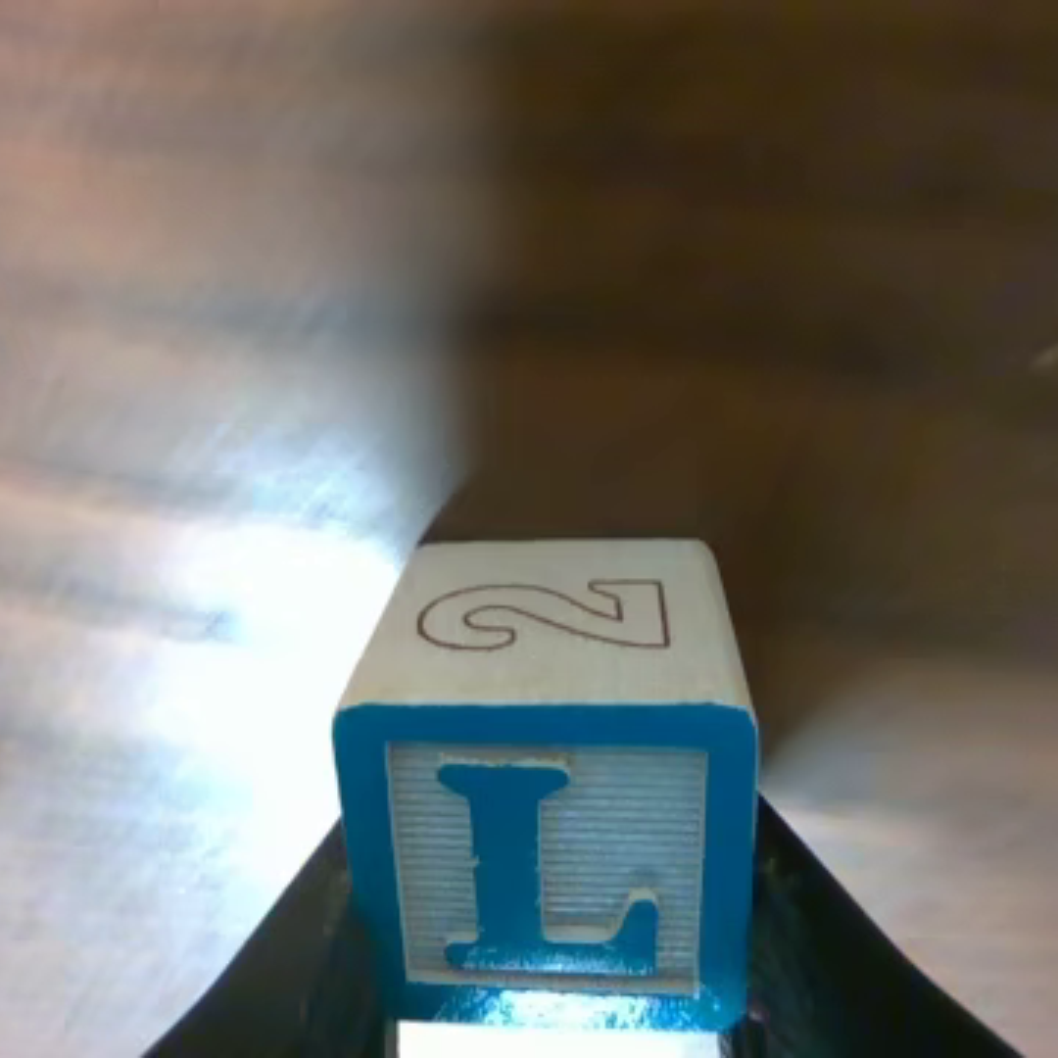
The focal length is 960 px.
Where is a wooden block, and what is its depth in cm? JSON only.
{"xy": [545, 730], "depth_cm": 6.7}
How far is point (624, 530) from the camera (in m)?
0.093
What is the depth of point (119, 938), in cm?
11.9
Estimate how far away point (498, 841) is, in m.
0.071
